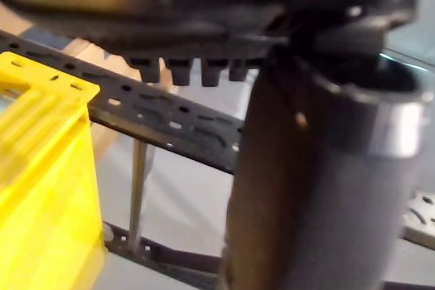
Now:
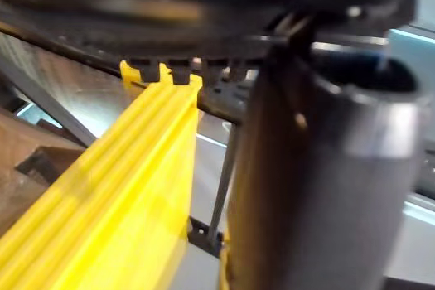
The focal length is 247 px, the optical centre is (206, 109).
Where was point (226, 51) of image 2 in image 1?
on the gripper
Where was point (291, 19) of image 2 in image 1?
on the gripper
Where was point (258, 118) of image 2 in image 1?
on the gripper
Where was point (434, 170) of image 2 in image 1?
hidden
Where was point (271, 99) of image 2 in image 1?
on the gripper
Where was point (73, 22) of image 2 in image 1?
on the gripper
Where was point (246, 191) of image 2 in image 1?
on the gripper
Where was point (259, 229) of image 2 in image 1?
on the gripper
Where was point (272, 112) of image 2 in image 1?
on the gripper
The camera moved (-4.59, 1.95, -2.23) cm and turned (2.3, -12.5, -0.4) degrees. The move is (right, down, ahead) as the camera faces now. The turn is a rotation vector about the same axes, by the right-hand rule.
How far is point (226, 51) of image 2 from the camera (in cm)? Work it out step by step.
In image 1: it moves with the camera, so can't triangulate
Depth: about 6.1 cm
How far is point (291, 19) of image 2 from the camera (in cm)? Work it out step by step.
In image 1: it moves with the camera, so can't triangulate
Depth: about 5.2 cm
